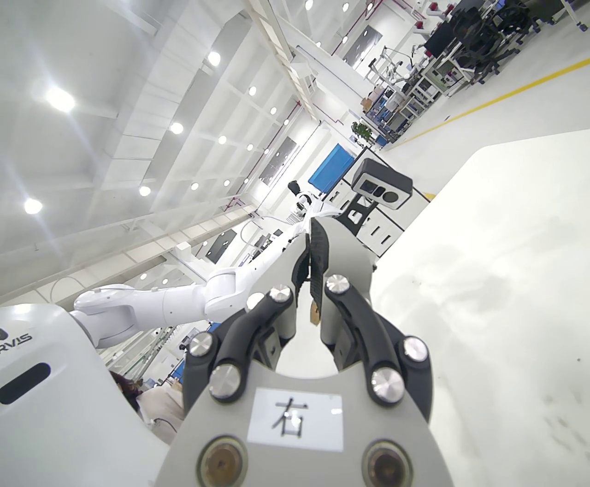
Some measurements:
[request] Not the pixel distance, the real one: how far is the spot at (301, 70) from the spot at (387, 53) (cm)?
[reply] 275 cm
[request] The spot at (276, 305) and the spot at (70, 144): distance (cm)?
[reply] 405 cm
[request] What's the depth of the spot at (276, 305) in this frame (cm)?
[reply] 8 cm
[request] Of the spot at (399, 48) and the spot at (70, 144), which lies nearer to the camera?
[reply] the spot at (70, 144)
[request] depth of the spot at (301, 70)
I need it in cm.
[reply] 453 cm
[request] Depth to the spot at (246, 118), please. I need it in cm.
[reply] 526 cm
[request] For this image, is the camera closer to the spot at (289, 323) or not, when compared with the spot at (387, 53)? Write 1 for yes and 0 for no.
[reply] 1
